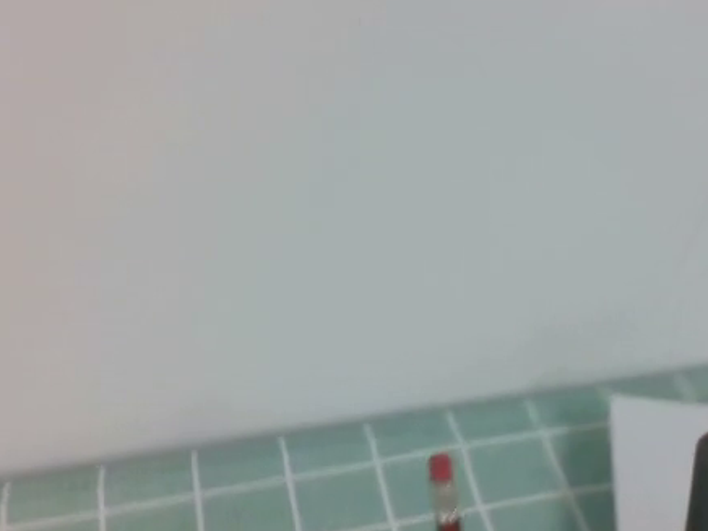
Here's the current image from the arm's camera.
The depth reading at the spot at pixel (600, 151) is 490 mm.
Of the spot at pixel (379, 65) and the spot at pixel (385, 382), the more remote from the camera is the spot at pixel (385, 382).
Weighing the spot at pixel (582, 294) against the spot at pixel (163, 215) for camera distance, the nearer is the spot at pixel (163, 215).
